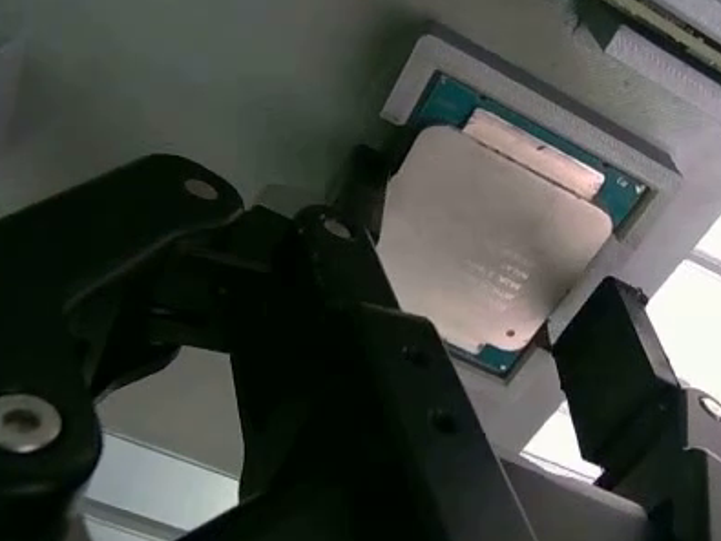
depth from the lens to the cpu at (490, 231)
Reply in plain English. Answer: Relative to the camera, the cpu at (490, 231) sits at a depth of 14.0 cm.
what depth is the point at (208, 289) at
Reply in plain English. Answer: The picture puts the point at (208, 289) at a depth of 10.6 cm.
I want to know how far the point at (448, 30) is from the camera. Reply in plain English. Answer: The distance from the camera to the point at (448, 30) comes out to 13.6 cm.
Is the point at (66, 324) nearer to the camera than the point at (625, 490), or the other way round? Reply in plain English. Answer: Weighing the point at (625, 490) against the point at (66, 324) for camera distance, the nearer is the point at (66, 324).
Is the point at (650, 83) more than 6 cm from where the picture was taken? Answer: yep
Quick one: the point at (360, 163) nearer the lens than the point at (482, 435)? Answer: nope
